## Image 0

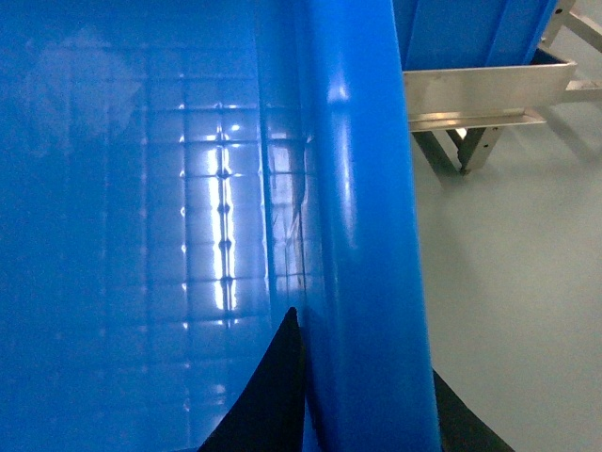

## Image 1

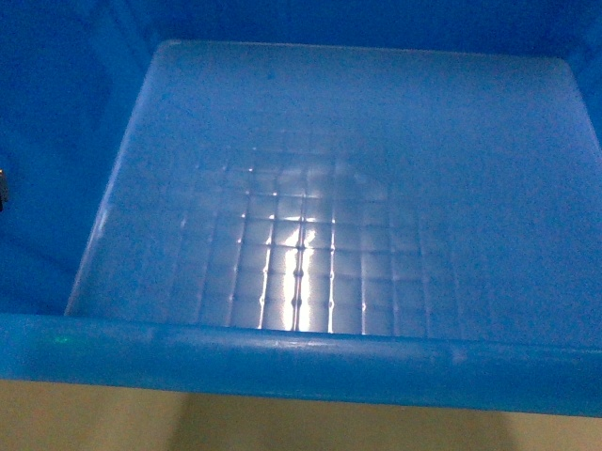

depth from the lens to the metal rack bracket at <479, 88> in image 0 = 63 centimetres
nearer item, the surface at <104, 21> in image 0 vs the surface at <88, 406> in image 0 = The surface at <88, 406> in image 0
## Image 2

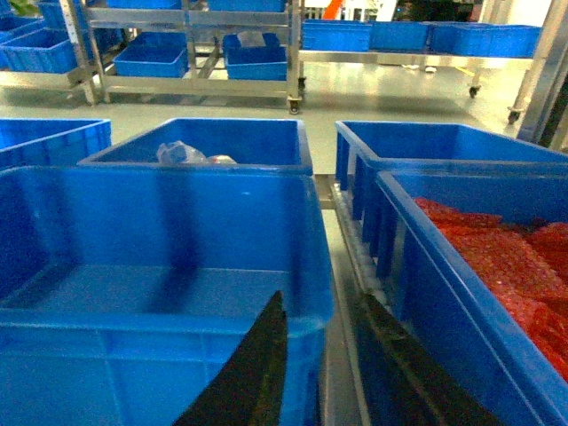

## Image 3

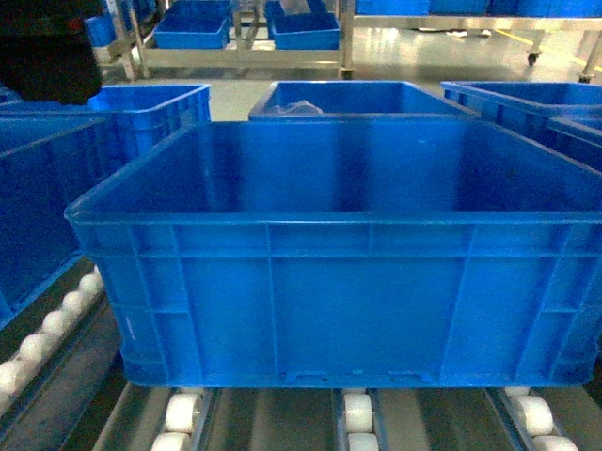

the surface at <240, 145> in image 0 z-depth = 22 centimetres
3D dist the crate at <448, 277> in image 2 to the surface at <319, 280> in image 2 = 11 centimetres
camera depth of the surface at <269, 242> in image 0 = 21 centimetres
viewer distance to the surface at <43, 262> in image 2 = 55 centimetres
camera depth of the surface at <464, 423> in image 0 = 6 centimetres
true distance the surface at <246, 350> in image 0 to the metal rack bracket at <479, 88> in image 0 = 62 centimetres
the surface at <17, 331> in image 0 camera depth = 19 centimetres
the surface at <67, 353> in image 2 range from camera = 22 centimetres
